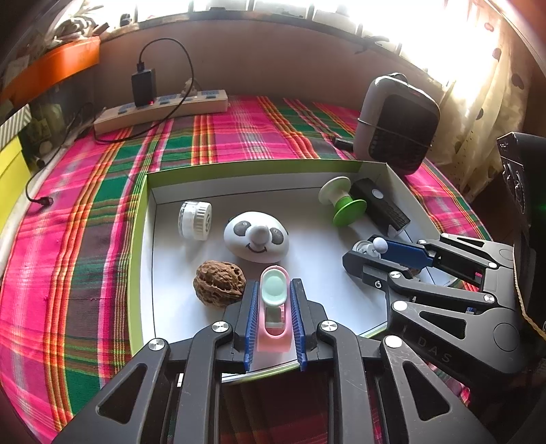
Work out how far the point at (163, 233) is from the camera's viewpoint. A rough figure will do. Answer: 0.15 m
Of the point at (182, 211) and the point at (283, 309), which lies nearer to the camera? Answer: the point at (283, 309)
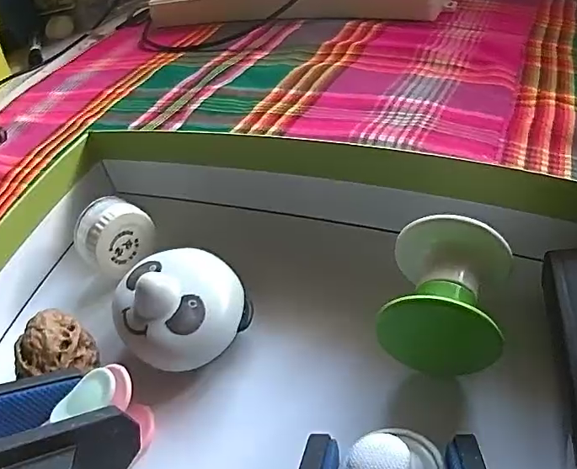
Work out how far the point at (116, 253) is from the camera's viewpoint. A rough figure will do. Answer: 0.18 m
Of the point at (301, 281) and the point at (437, 151), which lies nearer to the camera? Answer: the point at (301, 281)
